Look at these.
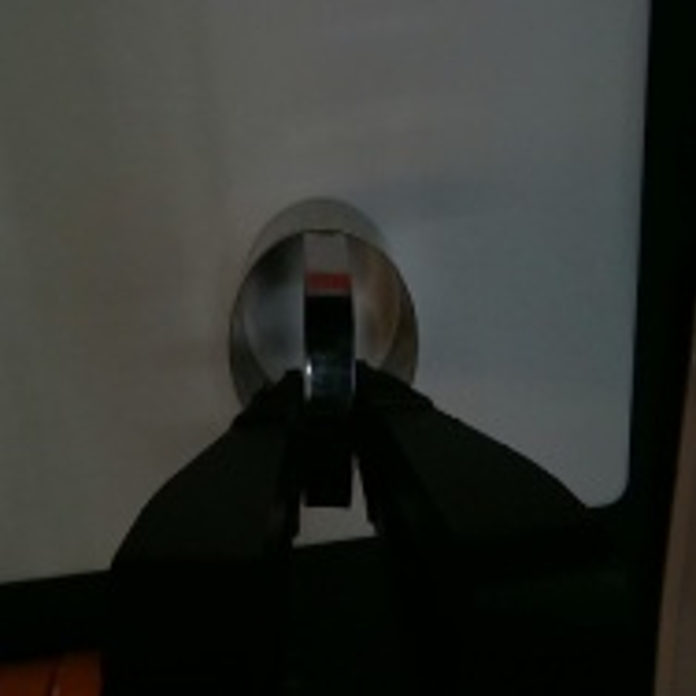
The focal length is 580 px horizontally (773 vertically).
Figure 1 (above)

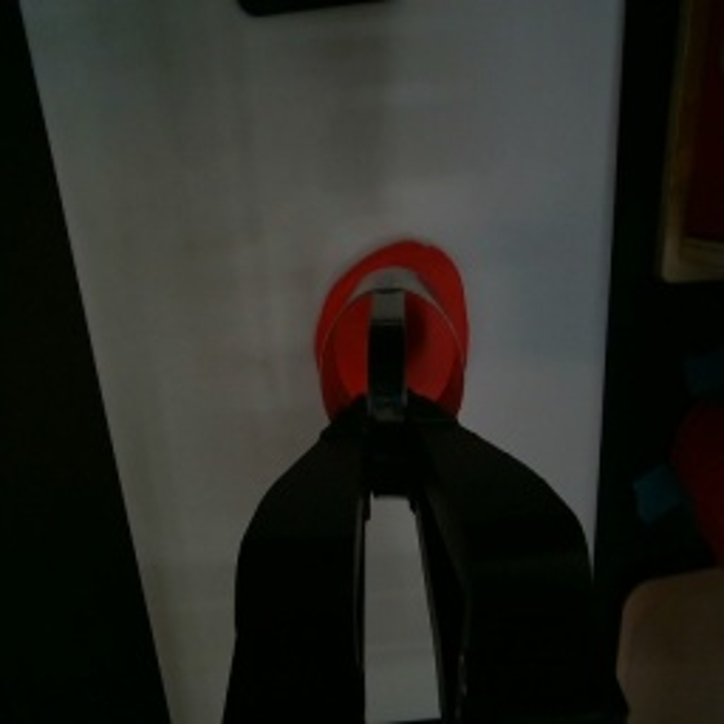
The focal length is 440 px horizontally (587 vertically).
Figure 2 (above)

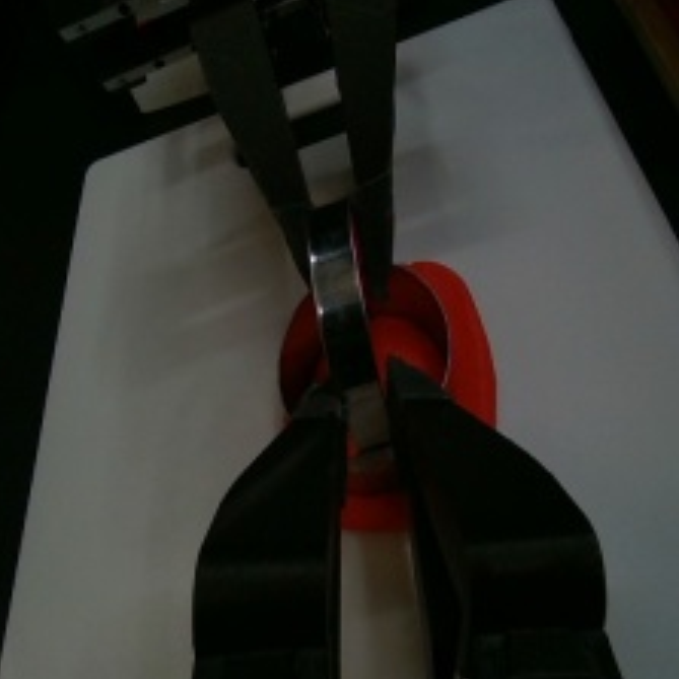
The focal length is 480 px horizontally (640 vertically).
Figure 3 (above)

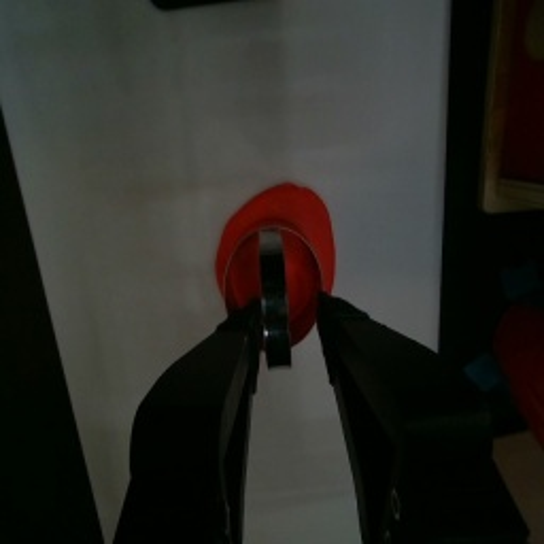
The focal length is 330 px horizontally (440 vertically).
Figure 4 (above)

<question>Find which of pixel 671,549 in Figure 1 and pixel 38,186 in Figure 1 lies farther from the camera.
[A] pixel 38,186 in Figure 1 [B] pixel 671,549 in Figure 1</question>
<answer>[B] pixel 671,549 in Figure 1</answer>
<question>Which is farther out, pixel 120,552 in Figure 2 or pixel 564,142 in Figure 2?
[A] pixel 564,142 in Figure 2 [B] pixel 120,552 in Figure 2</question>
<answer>[B] pixel 120,552 in Figure 2</answer>
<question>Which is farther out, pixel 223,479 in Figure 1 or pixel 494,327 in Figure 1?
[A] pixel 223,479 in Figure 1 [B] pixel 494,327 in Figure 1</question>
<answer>[B] pixel 494,327 in Figure 1</answer>
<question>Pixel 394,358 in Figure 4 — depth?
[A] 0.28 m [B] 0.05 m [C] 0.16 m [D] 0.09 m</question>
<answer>[D] 0.09 m</answer>
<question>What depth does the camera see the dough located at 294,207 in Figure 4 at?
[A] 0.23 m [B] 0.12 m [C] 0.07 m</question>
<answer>[A] 0.23 m</answer>
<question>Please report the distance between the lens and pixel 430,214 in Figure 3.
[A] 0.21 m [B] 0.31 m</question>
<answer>[A] 0.21 m</answer>
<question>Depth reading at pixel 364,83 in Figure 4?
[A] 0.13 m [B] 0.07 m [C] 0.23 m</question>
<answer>[C] 0.23 m</answer>
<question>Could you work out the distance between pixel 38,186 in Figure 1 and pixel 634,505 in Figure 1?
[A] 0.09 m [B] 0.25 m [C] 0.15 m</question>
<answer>[B] 0.25 m</answer>
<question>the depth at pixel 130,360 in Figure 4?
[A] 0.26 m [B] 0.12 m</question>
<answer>[A] 0.26 m</answer>
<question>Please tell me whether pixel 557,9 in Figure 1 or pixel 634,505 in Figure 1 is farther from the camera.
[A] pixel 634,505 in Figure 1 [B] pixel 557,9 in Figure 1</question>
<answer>[A] pixel 634,505 in Figure 1</answer>
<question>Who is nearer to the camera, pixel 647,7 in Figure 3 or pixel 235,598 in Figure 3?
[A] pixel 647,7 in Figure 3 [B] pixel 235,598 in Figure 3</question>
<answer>[B] pixel 235,598 in Figure 3</answer>
